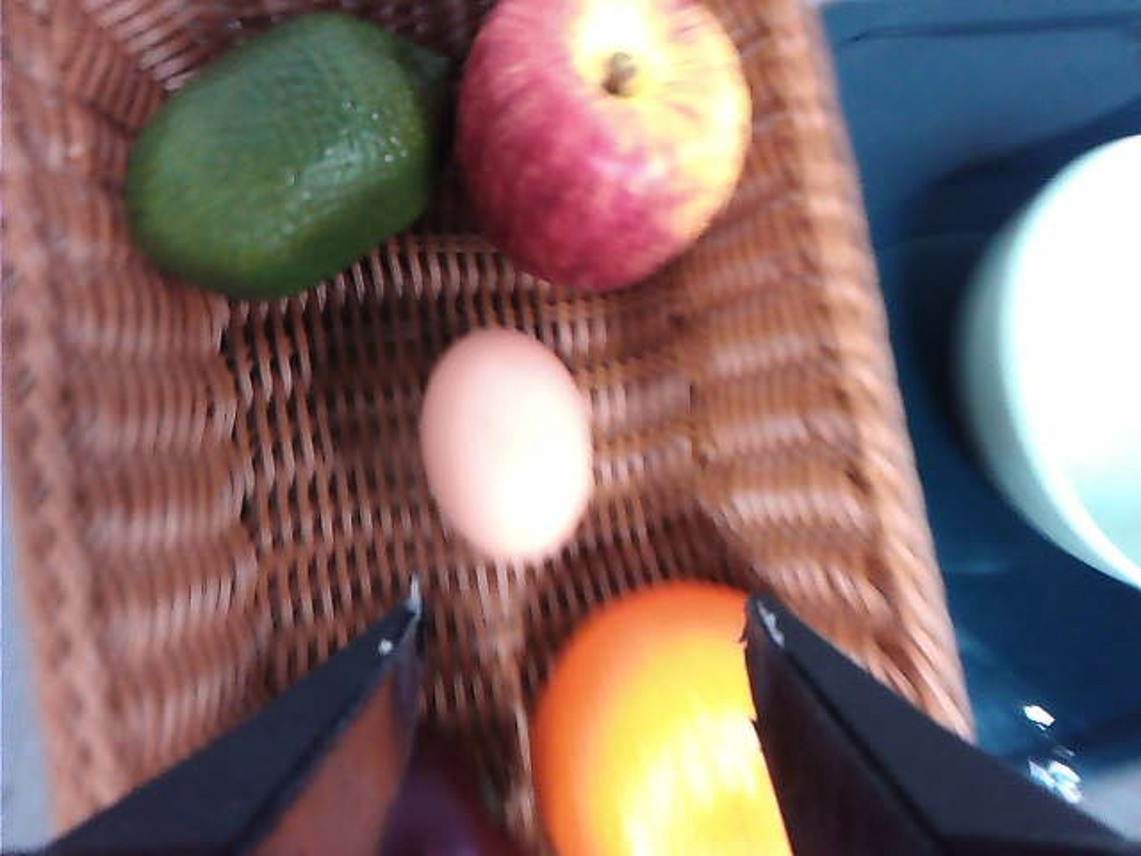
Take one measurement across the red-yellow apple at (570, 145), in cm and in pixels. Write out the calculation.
Physical size ≈ 6.7 cm
Edge pixels: (459, 145), (746, 145)
Size in the image = 746 - 459 = 287 px
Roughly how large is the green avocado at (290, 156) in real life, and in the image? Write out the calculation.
Physical size ≈ 8.5 cm
Edge pixels: (144, 253), (440, 58)
Size in the image = √((440 - 144)² + (253 - 58)²) = 354 px
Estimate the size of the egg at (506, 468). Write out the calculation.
Physical size ≈ 5.8 cm
Edge pixels: (506, 330), (506, 559)
Size in the image = 559 - 330 = 229 px
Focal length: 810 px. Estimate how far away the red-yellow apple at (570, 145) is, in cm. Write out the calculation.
Depth = focal length × physical size / size in the image = 810 × 6.7 / 287 = 18.9 cm
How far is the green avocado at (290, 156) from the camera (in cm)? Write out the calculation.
Depth = focal length × physical size / size in the image = 810 × 8.5 / 354 = 19.4 cm
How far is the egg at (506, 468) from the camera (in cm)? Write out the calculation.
Depth = focal length × physical size / size in the image = 810 × 5.8 / 229 = 20.5 cm
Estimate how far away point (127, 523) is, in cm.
17.8
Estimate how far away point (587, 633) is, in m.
0.202
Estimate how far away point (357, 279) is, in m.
0.230
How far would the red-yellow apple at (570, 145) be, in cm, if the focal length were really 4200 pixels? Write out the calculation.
Depth = focal length × physical size / size in the image = 4200 × 6.7 / 287 = 98.0 cm
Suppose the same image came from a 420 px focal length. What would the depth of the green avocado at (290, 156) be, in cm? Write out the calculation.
Depth = focal length × physical size / size in the image = 420 × 8.5 / 354 = 10.1 cm
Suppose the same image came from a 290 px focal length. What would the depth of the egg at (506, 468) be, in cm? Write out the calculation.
Depth = focal length × physical size / size in the image = 290 × 5.8 / 229 = 7.3 cm
